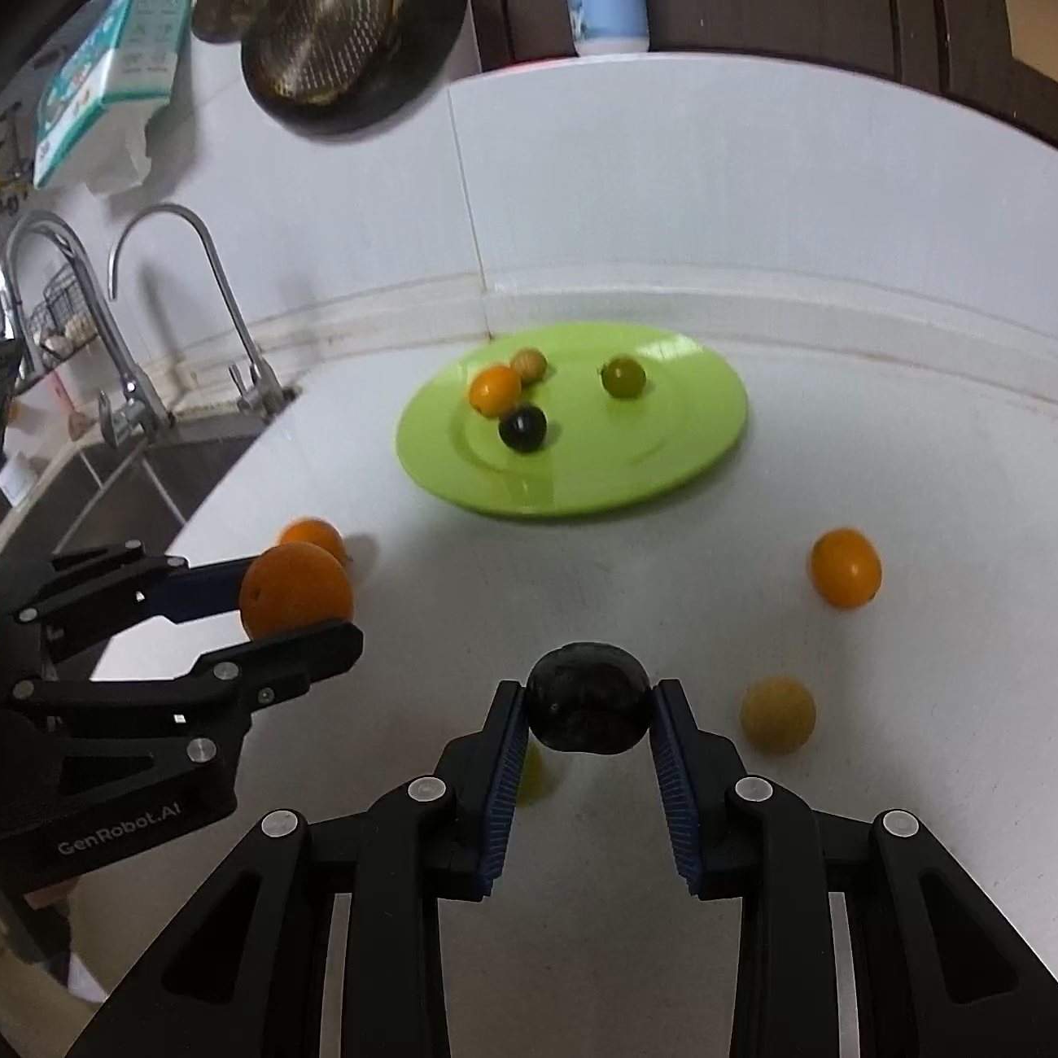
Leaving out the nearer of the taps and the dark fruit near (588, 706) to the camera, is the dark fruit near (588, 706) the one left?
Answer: no
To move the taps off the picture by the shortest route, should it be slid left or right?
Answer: left
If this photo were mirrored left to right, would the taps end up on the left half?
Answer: no
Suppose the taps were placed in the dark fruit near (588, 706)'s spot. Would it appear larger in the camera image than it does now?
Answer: yes
